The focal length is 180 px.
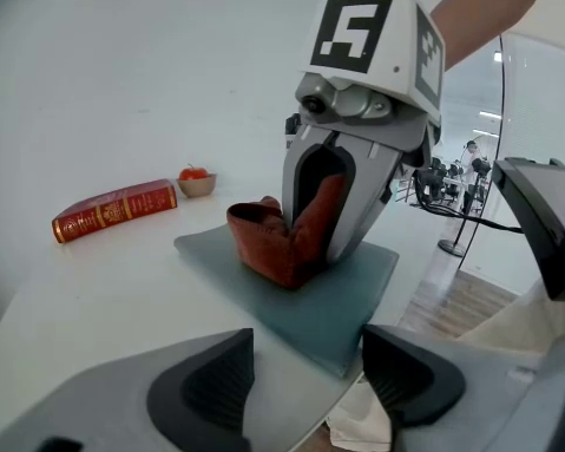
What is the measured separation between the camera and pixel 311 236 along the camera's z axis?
0.447 ft

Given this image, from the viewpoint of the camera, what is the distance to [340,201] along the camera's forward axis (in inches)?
5.25

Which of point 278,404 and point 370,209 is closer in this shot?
point 278,404

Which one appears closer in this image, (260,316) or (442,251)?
(260,316)

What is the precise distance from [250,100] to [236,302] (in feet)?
2.209

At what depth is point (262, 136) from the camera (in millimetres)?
644

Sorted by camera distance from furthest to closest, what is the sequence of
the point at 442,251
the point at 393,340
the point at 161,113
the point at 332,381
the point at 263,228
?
the point at 442,251
the point at 161,113
the point at 263,228
the point at 332,381
the point at 393,340

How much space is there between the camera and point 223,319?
123mm

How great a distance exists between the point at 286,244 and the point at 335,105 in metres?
0.106

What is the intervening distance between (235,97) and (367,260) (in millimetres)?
648

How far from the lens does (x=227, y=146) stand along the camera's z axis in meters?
0.579

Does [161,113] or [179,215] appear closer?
[179,215]

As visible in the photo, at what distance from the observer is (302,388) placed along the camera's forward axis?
7.6cm

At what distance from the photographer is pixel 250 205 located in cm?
17.1

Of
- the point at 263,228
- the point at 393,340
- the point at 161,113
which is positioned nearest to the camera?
the point at 393,340

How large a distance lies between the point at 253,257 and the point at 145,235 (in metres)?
0.231

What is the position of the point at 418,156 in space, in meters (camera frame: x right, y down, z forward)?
(0.105, -0.058, 0.114)

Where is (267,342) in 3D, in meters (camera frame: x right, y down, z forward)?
(-0.012, 0.078, 0.105)

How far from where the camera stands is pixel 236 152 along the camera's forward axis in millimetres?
607

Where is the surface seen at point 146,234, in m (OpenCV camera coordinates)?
(-0.227, 0.009, 0.265)

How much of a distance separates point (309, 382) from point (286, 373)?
0.015 m

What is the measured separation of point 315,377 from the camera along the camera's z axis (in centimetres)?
8.2

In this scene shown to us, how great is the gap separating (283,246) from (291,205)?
0.051 meters
